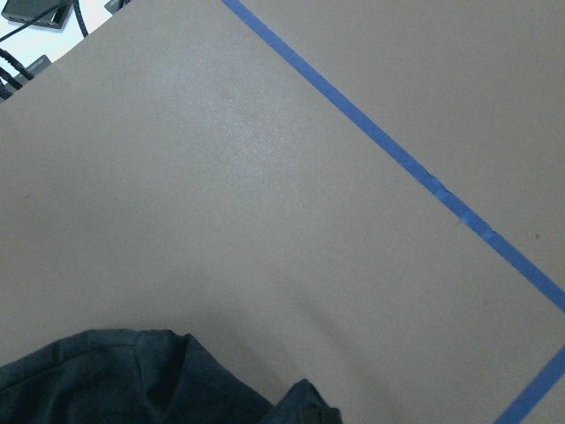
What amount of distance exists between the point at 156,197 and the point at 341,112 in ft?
0.477

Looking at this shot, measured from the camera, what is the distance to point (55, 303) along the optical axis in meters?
0.273

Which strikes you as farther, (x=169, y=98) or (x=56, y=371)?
(x=169, y=98)

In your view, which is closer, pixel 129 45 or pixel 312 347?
pixel 312 347

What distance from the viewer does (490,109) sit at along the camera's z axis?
287 millimetres

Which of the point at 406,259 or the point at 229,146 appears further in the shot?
the point at 229,146

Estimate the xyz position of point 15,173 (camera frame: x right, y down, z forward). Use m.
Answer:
(-0.200, -0.028, 0.303)

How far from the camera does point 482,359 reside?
0.800 feet

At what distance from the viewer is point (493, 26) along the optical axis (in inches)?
11.98

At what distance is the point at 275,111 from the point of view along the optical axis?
300 mm

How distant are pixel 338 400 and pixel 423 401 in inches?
1.95

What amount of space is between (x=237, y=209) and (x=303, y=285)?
0.226 ft

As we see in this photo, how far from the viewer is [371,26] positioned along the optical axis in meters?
0.313

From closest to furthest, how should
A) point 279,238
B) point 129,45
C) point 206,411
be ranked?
point 206,411
point 279,238
point 129,45

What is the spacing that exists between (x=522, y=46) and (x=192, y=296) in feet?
0.966

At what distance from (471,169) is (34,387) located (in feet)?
1.037

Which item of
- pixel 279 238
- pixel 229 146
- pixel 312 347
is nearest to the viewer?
pixel 312 347

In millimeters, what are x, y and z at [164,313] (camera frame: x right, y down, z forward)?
(-77, 66, 265)

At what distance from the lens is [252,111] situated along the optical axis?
30.2 centimetres

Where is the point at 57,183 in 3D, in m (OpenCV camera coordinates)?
(-0.165, -0.020, 0.298)

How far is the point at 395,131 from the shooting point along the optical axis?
0.945 feet

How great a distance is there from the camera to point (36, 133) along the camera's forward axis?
31.1 cm

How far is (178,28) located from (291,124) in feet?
0.415
